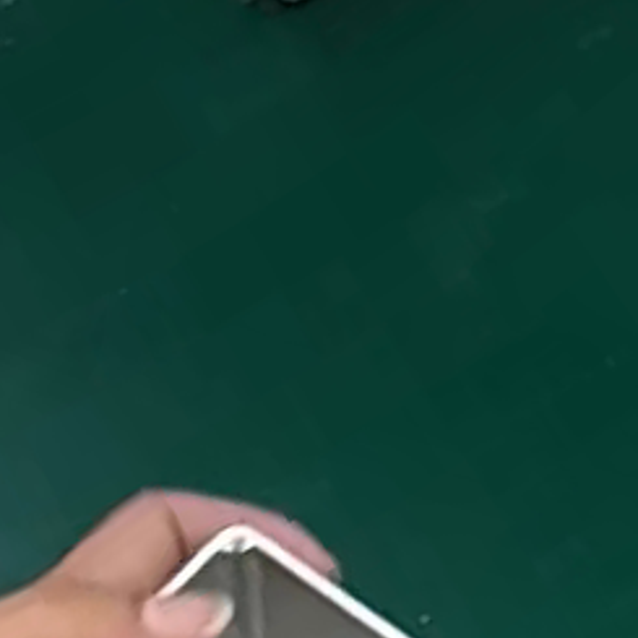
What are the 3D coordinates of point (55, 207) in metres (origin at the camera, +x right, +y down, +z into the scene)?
(-0.114, -0.050, 0.661)

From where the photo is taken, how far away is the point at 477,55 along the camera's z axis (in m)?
0.72

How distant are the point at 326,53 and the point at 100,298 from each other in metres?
0.17

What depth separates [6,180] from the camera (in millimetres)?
635

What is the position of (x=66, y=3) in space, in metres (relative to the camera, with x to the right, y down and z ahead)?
(-0.100, -0.125, 0.593)

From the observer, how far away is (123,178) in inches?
26.06

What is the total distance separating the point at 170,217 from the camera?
2.277 feet

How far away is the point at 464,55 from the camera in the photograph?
2.357ft

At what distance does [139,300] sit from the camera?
2.390 ft

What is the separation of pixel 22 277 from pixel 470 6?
0.796ft

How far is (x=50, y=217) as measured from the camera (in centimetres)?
66.6

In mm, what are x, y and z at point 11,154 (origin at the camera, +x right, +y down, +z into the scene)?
(-126, -68, 623)

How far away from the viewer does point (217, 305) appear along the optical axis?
749 millimetres

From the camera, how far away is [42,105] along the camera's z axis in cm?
61.7
